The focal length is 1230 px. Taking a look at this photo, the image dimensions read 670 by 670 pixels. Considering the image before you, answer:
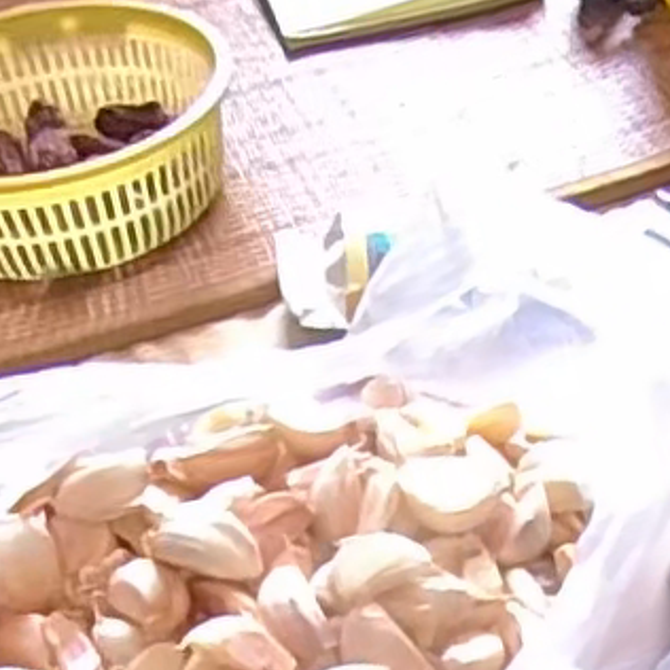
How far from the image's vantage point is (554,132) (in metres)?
0.558

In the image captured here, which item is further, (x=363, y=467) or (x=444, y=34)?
(x=444, y=34)

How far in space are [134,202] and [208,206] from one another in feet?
0.111

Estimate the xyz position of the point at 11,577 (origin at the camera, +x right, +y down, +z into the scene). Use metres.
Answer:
(-0.095, 0.072, 0.369)

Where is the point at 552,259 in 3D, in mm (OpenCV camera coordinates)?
(82, -28, 465)

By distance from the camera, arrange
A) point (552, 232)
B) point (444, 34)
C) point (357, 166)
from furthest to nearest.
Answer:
point (444, 34), point (357, 166), point (552, 232)

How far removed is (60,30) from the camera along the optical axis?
1.928 feet

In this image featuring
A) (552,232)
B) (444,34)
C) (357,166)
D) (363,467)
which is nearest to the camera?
(363,467)

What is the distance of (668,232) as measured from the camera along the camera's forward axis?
1.515 ft

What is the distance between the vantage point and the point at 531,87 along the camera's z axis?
593mm

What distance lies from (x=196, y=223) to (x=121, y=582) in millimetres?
211

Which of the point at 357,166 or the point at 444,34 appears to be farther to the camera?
the point at 444,34

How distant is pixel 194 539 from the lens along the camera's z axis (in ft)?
1.143

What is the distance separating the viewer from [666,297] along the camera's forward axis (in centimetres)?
42.9

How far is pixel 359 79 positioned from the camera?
618 mm

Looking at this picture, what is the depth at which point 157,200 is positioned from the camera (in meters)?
0.522

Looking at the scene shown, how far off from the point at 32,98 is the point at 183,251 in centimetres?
12.4

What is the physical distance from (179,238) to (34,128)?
0.352ft

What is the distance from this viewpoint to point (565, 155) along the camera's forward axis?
1.775 feet

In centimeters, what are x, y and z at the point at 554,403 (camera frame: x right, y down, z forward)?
(7.3, 2.3, 40.8)

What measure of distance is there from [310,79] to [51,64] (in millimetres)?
120

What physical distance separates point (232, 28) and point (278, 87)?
0.231ft

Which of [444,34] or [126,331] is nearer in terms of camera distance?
[126,331]
